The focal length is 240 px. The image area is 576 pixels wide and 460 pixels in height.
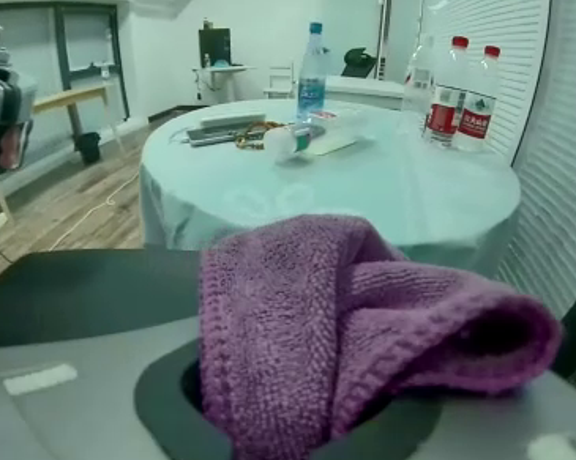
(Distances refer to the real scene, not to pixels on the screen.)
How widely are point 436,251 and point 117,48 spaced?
422.0 cm

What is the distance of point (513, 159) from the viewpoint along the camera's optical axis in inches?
17.11

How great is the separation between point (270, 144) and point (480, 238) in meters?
0.287

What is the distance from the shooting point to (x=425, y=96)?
41.6cm

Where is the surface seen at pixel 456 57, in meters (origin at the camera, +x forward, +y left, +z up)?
(0.322, -0.332, 0.325)

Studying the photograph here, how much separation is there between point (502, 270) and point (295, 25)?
3600 millimetres

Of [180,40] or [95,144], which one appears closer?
[95,144]

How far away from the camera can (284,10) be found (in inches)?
95.61

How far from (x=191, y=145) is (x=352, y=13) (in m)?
3.464

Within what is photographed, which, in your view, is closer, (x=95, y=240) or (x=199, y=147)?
(x=199, y=147)

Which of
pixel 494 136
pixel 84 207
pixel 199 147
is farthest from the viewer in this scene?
pixel 84 207

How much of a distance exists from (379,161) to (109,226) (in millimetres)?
1577

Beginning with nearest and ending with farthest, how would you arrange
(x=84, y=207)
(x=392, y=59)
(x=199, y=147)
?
(x=199, y=147) < (x=84, y=207) < (x=392, y=59)

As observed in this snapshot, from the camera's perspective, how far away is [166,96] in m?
3.339

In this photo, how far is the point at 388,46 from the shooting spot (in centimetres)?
182.0

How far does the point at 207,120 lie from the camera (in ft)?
1.435

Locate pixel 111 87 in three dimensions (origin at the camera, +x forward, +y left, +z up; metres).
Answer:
(2.551, 2.548, 1.891)

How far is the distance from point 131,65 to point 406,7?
11.541 feet

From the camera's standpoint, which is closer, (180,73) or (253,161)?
(253,161)

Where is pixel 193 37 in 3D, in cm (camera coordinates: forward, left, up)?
(286.9, 156.1, 297.0)

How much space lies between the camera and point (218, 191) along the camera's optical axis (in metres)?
0.271

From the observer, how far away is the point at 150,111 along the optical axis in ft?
10.369

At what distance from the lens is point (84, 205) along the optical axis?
56.91 inches
